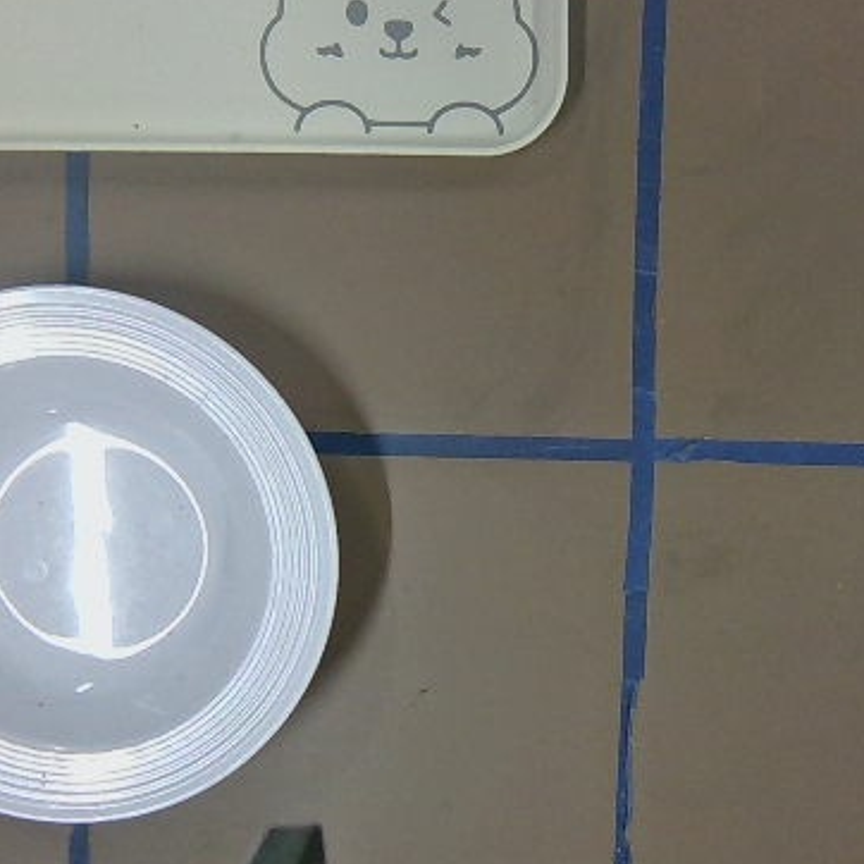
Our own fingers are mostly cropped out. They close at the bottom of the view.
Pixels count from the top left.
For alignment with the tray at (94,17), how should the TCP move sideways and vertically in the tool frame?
8.5 inches left, 8.0 inches up
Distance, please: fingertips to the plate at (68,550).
15.7 inches
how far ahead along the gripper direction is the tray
13.0 inches
